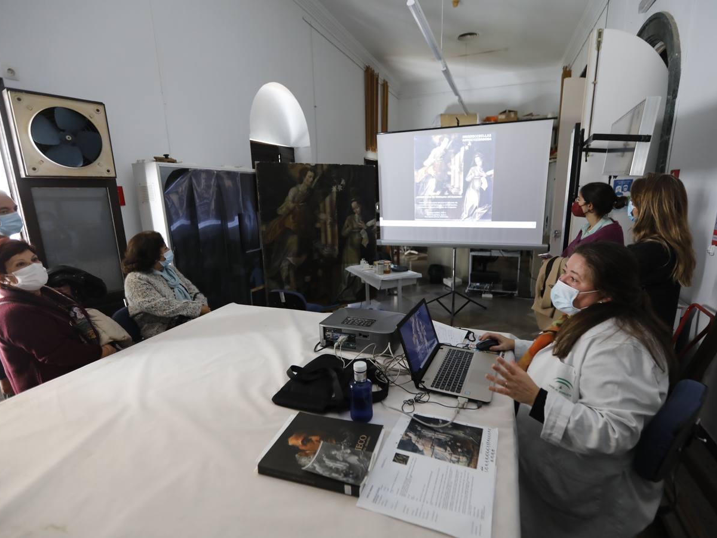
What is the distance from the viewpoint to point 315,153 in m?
5.00

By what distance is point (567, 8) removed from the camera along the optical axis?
4.41 meters

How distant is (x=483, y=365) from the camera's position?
1314mm

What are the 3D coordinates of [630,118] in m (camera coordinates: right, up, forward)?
(1.70, 0.94, 2.11)

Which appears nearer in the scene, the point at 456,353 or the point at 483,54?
the point at 456,353

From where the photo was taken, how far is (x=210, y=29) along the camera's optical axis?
10.7 feet

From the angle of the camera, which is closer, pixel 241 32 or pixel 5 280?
pixel 5 280

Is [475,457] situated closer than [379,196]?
Yes

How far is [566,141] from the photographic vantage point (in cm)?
379

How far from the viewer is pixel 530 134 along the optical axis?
299 centimetres

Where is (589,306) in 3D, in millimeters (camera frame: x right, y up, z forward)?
(717, -117, 1053)

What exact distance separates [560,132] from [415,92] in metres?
4.78

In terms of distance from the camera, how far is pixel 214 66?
3.35m

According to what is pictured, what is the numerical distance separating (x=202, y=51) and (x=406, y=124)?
18.6ft

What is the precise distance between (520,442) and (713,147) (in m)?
1.91

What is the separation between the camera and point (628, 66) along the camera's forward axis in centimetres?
225

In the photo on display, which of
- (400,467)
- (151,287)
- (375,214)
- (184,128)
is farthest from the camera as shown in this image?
(375,214)

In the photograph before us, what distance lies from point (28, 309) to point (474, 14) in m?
5.50

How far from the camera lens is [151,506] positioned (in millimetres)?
792

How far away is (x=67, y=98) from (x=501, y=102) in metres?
7.48

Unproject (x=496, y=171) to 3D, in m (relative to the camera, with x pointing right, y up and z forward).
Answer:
(1.28, 0.90, 3.17)

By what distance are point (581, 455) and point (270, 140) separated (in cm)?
469

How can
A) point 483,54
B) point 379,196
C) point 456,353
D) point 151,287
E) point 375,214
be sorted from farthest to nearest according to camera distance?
point 483,54, point 375,214, point 379,196, point 151,287, point 456,353
